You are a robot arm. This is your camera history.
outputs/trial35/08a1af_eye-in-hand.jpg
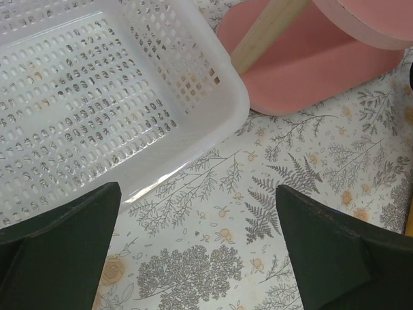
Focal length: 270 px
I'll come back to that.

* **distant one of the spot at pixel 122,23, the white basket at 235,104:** the spot at pixel 122,23
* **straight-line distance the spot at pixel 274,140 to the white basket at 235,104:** 0.15 meters
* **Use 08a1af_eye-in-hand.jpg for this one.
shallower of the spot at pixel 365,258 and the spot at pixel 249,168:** the spot at pixel 365,258
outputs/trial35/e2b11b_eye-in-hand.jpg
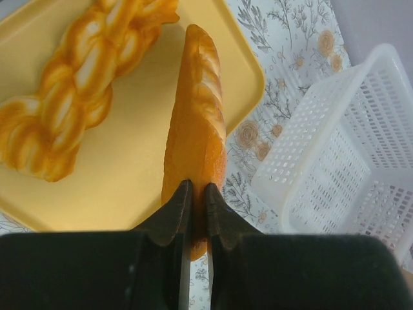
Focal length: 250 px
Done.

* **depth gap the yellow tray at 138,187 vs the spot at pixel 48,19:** 0.07 meters
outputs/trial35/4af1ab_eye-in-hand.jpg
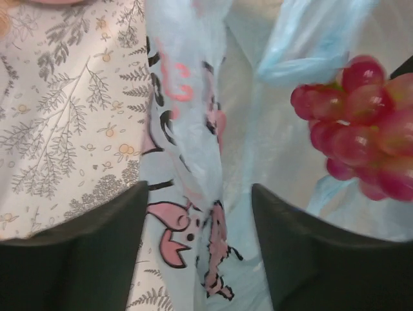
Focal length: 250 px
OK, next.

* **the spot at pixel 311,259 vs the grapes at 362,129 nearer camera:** the spot at pixel 311,259
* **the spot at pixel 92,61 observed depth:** 0.29 meters
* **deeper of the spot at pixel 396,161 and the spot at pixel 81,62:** the spot at pixel 81,62
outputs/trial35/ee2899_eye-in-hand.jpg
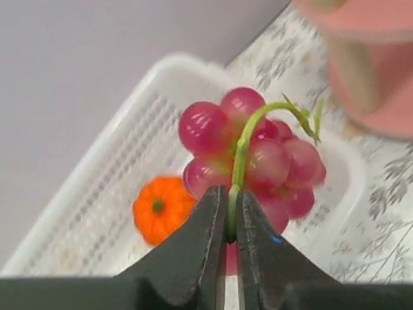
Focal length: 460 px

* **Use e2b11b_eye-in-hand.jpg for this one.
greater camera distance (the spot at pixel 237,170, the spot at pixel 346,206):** the spot at pixel 346,206
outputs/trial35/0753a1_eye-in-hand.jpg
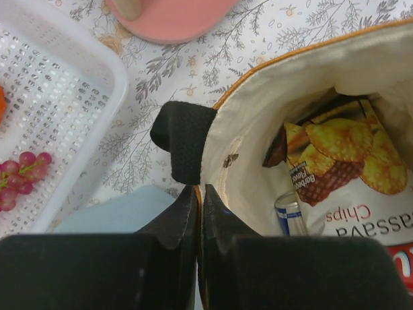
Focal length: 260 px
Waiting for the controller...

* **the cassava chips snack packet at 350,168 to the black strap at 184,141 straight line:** 0.22 meters
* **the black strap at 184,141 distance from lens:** 0.12 meters
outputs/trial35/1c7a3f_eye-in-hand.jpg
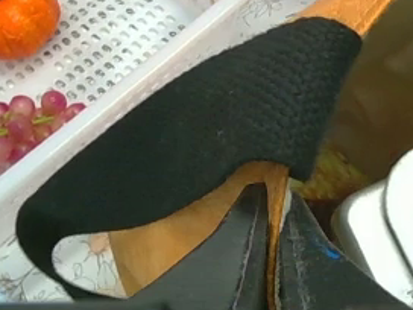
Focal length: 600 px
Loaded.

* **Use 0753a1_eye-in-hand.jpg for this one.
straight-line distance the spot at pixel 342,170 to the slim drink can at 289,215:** 0.08 meters
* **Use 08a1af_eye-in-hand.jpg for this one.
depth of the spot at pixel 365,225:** 0.09 meters
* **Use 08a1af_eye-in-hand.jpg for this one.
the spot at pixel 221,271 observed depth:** 0.33 meters
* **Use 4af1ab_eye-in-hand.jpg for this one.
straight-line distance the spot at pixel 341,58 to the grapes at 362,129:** 0.04 meters
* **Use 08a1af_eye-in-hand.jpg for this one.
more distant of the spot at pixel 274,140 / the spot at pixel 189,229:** the spot at pixel 274,140
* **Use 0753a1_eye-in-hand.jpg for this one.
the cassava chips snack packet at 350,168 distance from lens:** 0.27 meters
